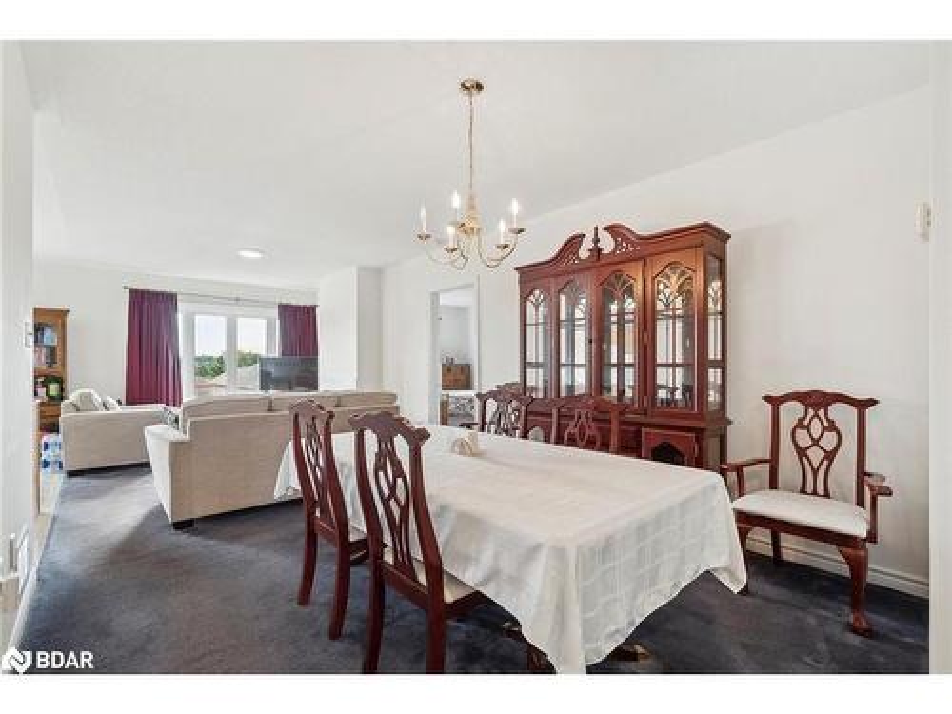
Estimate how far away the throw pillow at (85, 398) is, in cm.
451.6
